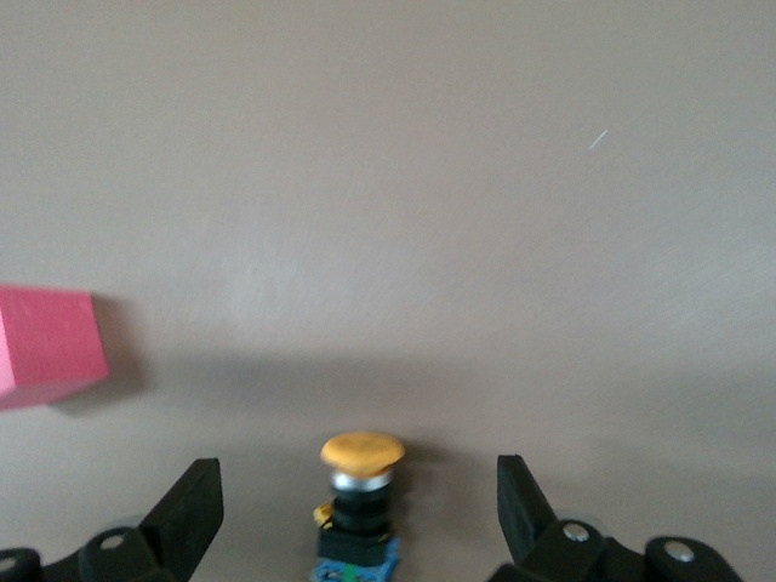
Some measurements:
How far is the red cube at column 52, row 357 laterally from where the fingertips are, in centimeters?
Should be 18.3 cm left.
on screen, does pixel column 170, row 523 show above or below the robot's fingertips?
Pixel column 170, row 523 appears below the robot's fingertips in the shot.
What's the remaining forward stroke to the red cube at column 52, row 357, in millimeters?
107 mm from the fingertips.
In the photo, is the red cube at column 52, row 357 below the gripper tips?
No.
